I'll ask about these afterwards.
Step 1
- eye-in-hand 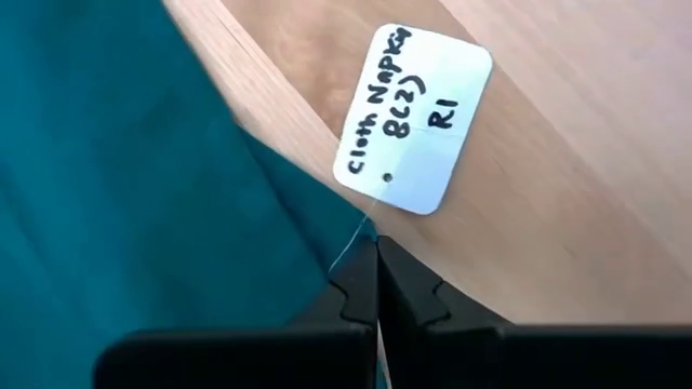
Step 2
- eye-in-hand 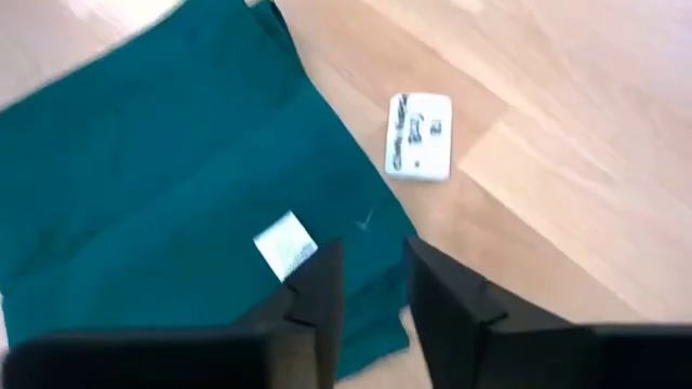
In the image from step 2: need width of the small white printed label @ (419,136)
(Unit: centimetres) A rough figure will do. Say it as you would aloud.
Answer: Four centimetres.
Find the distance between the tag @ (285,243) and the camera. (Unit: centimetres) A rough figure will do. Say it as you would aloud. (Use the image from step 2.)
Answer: Nineteen centimetres.
